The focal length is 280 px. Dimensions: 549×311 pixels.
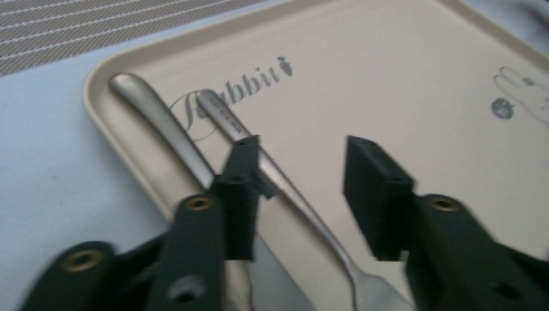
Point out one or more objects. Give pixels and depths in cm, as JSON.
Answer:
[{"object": "knife", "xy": [162, 127], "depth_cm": 14.6}, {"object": "fork", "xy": [304, 210], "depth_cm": 14.7}]

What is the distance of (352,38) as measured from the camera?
0.243 meters

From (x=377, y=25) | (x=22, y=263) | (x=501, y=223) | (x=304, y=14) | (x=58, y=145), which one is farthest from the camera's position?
(x=377, y=25)

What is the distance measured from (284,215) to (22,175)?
122mm

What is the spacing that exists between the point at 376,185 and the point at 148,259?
0.211 feet

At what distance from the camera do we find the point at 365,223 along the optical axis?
9.0cm

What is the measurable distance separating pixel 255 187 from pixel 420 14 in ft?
1.036

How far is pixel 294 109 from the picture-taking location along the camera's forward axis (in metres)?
0.183

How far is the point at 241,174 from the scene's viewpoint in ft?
0.263

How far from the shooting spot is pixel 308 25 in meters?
0.237

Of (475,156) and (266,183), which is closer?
(266,183)

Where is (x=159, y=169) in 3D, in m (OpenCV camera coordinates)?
(-0.056, 0.006, 0.136)

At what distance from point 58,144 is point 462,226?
0.167m

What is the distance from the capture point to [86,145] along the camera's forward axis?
0.140 meters

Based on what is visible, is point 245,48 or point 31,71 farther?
point 245,48

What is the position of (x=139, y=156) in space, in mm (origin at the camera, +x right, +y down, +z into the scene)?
(-66, 0, 137)

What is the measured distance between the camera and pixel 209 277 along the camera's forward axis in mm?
50

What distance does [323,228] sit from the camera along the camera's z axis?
0.472ft
